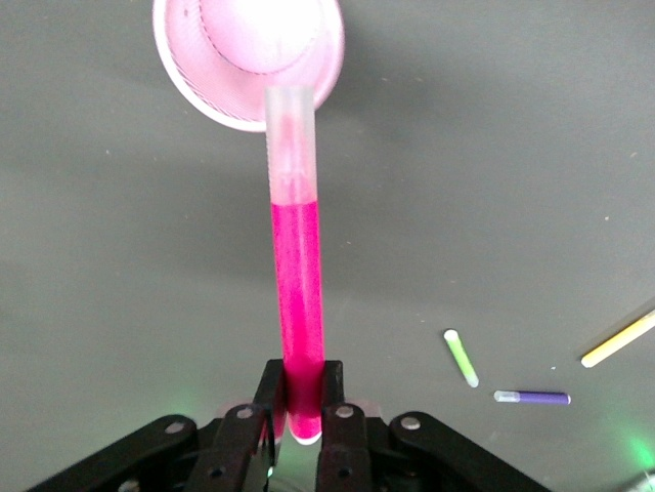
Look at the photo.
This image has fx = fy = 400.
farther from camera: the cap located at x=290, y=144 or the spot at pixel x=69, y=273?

The spot at pixel x=69, y=273.

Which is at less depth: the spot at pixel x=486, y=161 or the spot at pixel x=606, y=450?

The spot at pixel x=486, y=161.

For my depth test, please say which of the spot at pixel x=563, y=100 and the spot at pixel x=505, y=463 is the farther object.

The spot at pixel x=563, y=100.

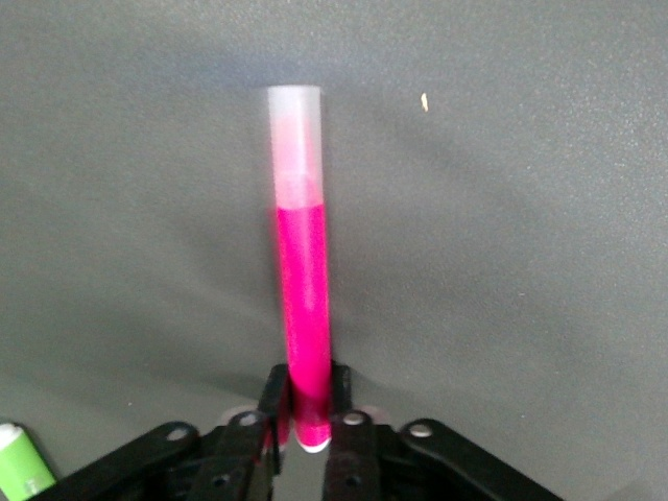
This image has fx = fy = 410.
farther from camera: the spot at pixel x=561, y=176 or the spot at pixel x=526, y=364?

The spot at pixel x=526, y=364.

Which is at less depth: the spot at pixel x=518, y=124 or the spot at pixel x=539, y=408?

The spot at pixel x=518, y=124.

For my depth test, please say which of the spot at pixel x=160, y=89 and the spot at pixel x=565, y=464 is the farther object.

The spot at pixel x=565, y=464.

